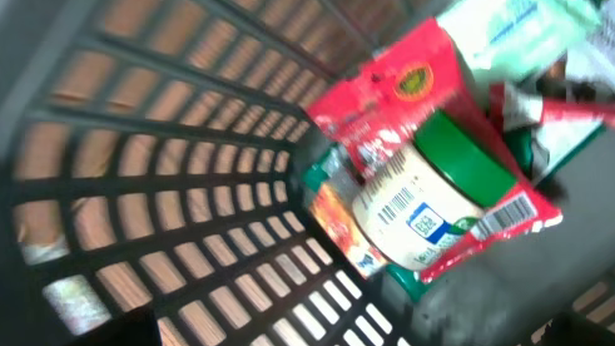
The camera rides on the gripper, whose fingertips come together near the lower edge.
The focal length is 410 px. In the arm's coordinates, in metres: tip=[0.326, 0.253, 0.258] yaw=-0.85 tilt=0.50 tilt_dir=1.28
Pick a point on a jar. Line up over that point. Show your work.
Jar: at (418, 204)
Spot straight below the gripper: (417, 238)
Offset right in the image ~ 0.002 m
Offset up in the image ~ 0.020 m
Image right, in the arm's axes = (cos(yaw), sin(yaw)) = (cos(-0.85), sin(-0.85)) = (0.660, -0.751)
Image up, in the arm's axes = (-sin(yaw), cos(yaw)) = (0.751, 0.660)
Move = offset right * image right + offset up * image up = 0.002 * (0.660, -0.751) + 0.020 * (0.751, 0.660) = (0.016, 0.012) m
Target = tip + move = (0.326, 0.253) + (0.016, 0.012) = (0.342, 0.265) m
Distance to move = sqrt(0.016**2 + 0.012**2) = 0.02000 m
Lined up before the move (within 0.02 m)? 0.02000 >= 0.02, so no
